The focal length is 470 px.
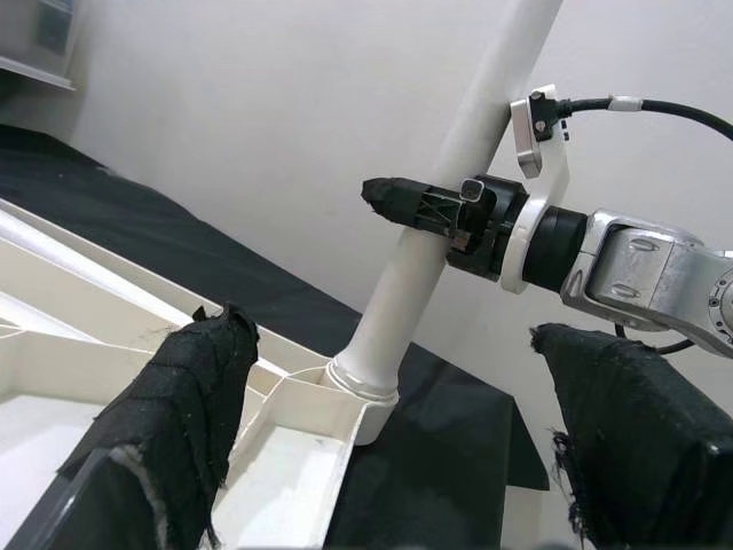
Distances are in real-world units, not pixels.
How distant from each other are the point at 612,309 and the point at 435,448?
19.9 cm

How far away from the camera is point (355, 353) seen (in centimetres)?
33.8

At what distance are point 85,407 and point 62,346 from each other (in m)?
0.033

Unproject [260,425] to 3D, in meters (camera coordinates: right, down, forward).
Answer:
(-0.066, 0.089, 0.284)

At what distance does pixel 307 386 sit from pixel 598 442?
0.241 metres

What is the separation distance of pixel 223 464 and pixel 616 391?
6.8 centimetres

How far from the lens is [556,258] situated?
0.836ft

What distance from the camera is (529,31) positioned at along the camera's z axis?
29.8 cm

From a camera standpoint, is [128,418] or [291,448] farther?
[291,448]

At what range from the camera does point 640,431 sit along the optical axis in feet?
0.229

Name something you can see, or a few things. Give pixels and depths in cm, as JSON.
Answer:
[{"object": "corner socket", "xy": [364, 384], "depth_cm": 33.2}]

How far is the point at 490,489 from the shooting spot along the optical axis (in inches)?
14.43

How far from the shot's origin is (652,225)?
233 millimetres

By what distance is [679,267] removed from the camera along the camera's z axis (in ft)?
0.732

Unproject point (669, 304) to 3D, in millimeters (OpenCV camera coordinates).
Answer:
(144, 13, 226)

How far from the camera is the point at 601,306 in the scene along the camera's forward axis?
246 millimetres

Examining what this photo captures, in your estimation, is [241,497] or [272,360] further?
[272,360]
